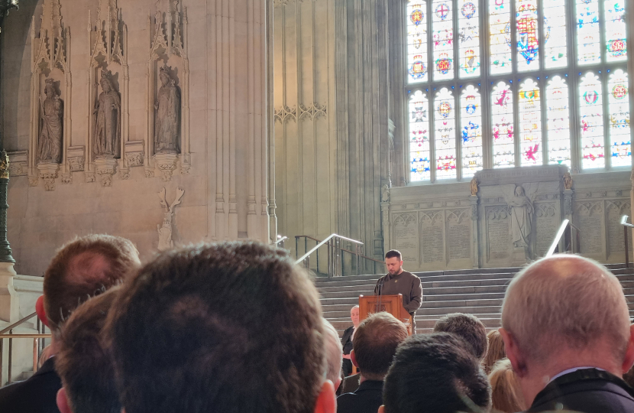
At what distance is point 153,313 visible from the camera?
0.99 meters

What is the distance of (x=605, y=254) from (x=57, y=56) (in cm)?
1202

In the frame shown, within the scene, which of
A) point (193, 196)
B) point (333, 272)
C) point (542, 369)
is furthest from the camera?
point (333, 272)

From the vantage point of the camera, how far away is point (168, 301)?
99 cm

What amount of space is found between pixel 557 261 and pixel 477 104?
19639 millimetres

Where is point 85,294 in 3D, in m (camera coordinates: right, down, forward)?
(-0.55, 0.21, 1.86)

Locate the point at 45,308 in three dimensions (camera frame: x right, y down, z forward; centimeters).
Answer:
(-64, 24, 185)

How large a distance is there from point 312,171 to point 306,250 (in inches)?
74.3

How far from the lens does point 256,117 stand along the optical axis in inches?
454

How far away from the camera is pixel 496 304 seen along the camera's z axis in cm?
1086

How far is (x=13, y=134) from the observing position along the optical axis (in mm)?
12203

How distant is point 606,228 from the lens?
680 inches

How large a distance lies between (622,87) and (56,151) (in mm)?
14023

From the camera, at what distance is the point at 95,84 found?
38.8 ft

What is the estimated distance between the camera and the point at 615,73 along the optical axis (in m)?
19.6

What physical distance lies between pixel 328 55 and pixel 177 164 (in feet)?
26.5

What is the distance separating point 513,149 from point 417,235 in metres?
3.63

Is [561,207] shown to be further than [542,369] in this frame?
Yes

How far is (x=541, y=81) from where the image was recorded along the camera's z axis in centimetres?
2016

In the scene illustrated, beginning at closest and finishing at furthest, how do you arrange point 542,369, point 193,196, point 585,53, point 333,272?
point 542,369
point 193,196
point 333,272
point 585,53

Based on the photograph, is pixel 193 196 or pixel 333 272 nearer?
pixel 193 196

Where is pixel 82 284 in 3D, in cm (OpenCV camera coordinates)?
(-56, 18, 186)

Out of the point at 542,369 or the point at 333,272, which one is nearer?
the point at 542,369
